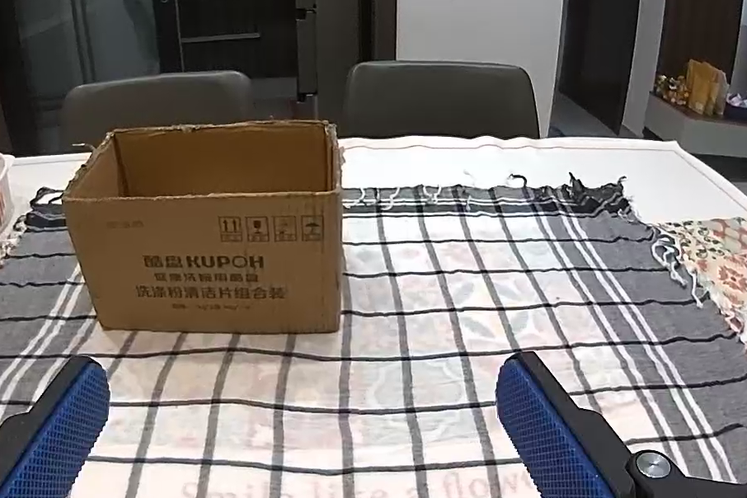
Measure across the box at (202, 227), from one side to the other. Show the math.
True span ≈ 20.4 cm
Edge pixels: (202, 126), (202, 331)
Span in the image = 331 - 126 = 205 px
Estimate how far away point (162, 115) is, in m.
0.860
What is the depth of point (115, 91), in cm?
85.4
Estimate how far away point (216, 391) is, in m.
0.401
